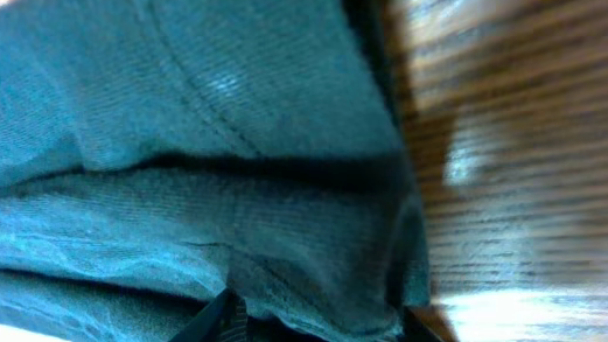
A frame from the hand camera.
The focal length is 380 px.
jaw alignment to the cloth near (173,167) ... Left by 2.8 cm / up by 3.8 cm.
